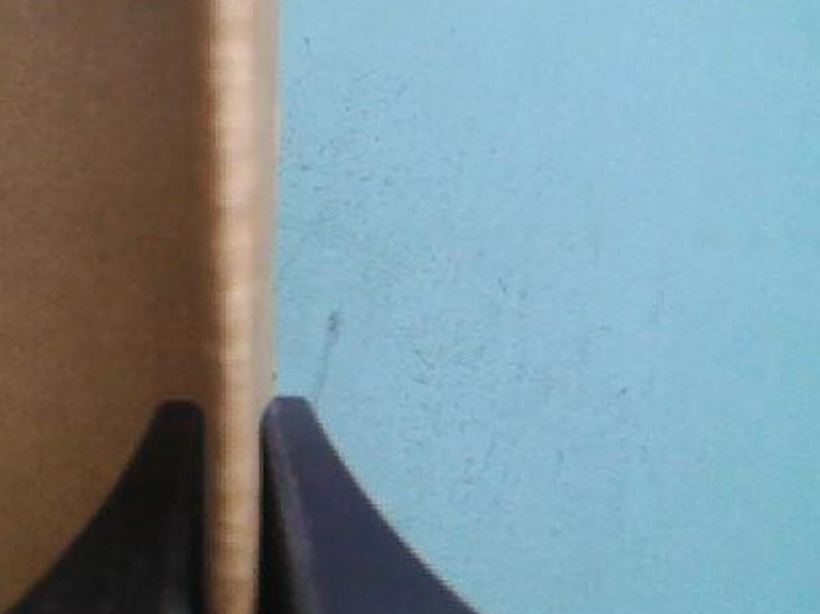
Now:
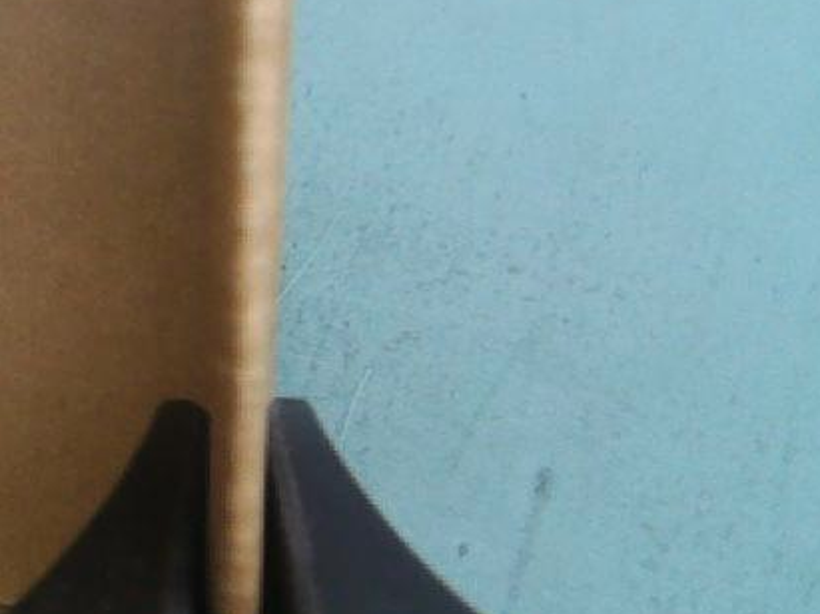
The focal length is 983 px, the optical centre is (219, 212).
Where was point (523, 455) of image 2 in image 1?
[316, 304]
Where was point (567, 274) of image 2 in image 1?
[344, 167]
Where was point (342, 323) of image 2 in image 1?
hidden
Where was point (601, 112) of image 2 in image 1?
[365, 46]
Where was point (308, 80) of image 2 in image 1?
hidden
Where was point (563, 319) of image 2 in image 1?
[343, 201]
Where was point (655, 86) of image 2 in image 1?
[405, 25]
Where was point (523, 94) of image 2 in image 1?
[304, 36]
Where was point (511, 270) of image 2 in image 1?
[301, 167]
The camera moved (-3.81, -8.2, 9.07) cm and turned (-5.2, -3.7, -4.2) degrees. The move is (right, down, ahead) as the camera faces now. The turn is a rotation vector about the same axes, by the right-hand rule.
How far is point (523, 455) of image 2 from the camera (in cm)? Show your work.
Same point in image 1: (316, 304)
Lens distortion: small
Corrected for the turn = (316, 304) rotated by (5.2, 3.7, 4.2) degrees = (376, 224)
Disparity in y = 224 - 455 = -231 px
Pixels from centre = 224 - 212 = 12 px
Depth = (focal length * move down - pixels from centre * move ahead) / disparity = (983 * (-8.2) - 12 * 9.07) / (-231) = (-8060.6 - 108.84) / (-231) = -8169.44 / (-231) = 35.4 cm
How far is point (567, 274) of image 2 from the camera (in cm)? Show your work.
Same point in image 1: (344, 167)
Lens distortion: small
Corrected for the turn = (344, 167) rotated by (5.2, 3.7, 4.2) degrees = (417, 88)
Disparity in y = 88 - 274 = -186 px
Pixels from centre = 88 - 212 = -124 px
Depth = (focal length * move down - pixels from centre * move ahead) / disparity = (983 * (-8.2) - (-124) * 9.07) / (-186) = (-8060.6 - (-1124.68)) / (-186) = -6935.92 / (-186) = 37.3 cm
